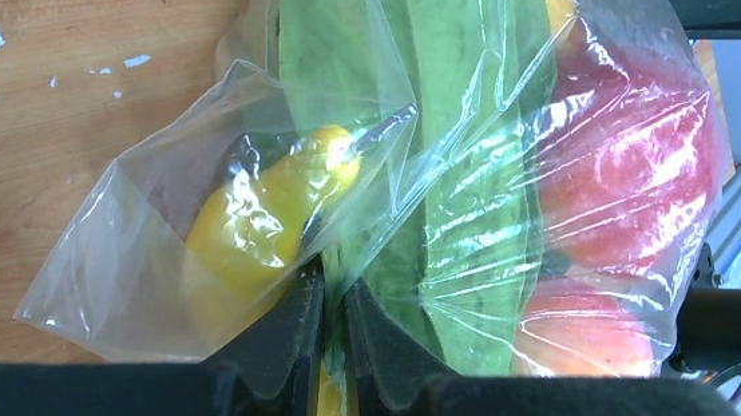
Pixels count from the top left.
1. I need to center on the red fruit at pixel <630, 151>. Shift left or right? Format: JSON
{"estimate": "right"}
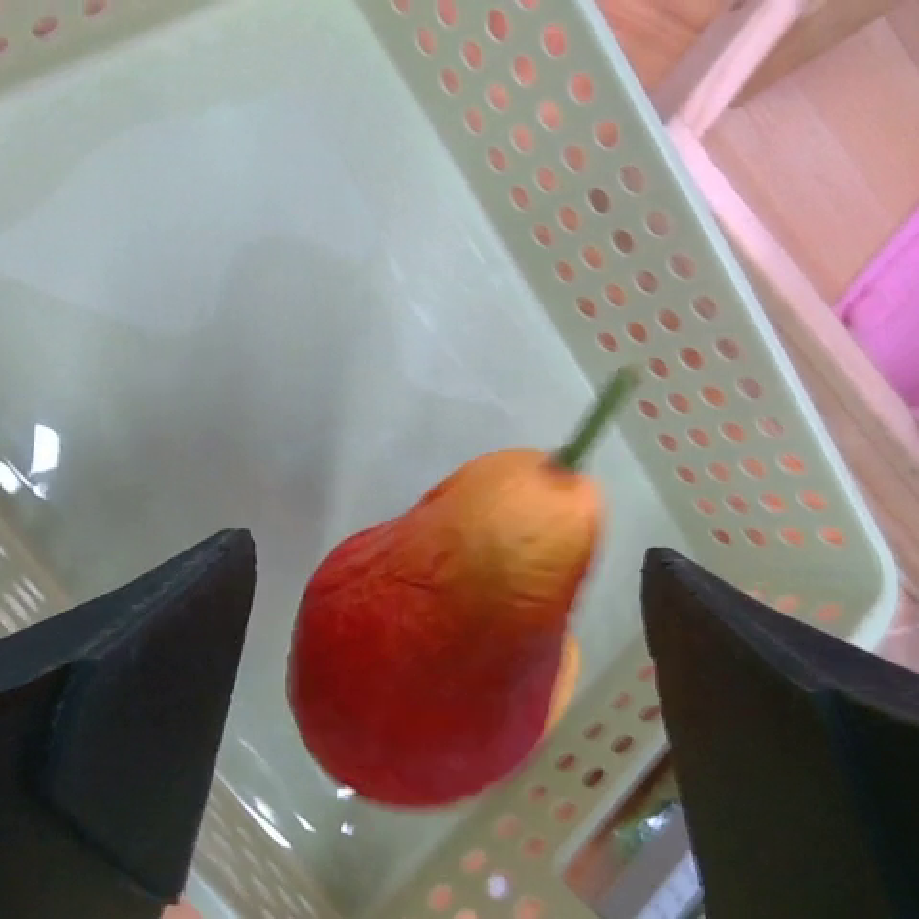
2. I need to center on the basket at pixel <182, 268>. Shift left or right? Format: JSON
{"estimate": "left"}
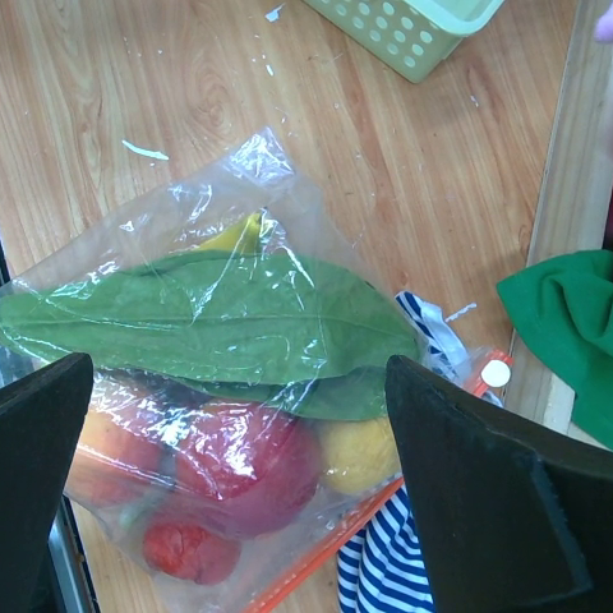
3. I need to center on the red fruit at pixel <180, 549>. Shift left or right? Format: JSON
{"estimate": "left"}
